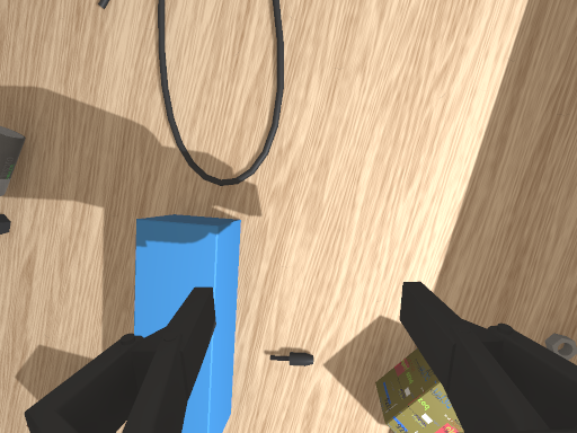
Prompt: Depth estimate for the box at (416, 399), please.
Response: 20.6 cm.

Prompt: Give me the range from the camera to the nut at (567, 347).
Response: 23.0 cm.

Prompt: Relative to the camera, is the block at (168, 283) farther off than pixel (2, 389)? (Y/N)
Response: N.

Prompt: Work out how far the plug at (295, 359) is from the camera's viewpoint.
Response: 25.5 cm.

Prompt: Compare the depth of pixel (79, 109) and pixel (452, 59); which is closer to the camera?
Response: Pixel (452, 59).

Prompt: Need depth of pixel (281, 193) from the camera.
Response: 25.7 cm.

Prompt: What's the camera depth reading for pixel (165, 237)?
Response: 21.5 cm.

Prompt: Estimate the true distance between the box at (416, 399) and the nut at (567, 347).
Response: 13.4 cm.

